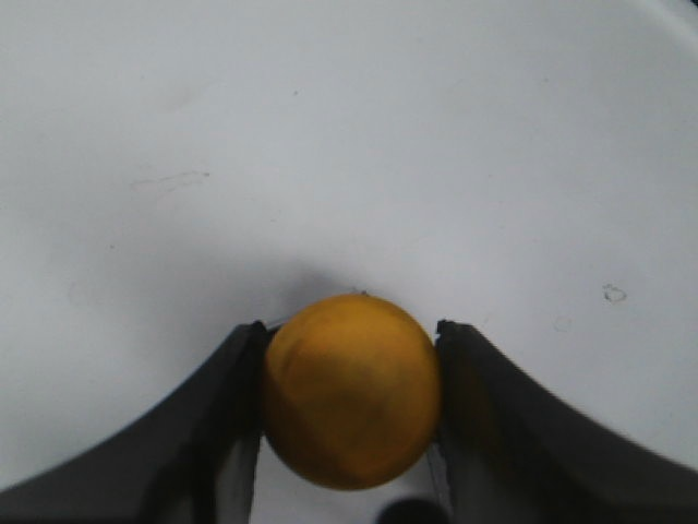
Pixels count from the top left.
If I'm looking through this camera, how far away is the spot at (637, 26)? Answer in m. 0.212m from the camera.
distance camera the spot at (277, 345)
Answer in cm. 11.3cm or so.
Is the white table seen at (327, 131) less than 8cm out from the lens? No.
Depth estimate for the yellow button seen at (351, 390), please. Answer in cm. I'd say 10.7cm.
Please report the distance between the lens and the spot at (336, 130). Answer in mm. That's 189mm.
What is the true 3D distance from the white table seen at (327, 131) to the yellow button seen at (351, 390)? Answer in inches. Around 4.2in, point to point.
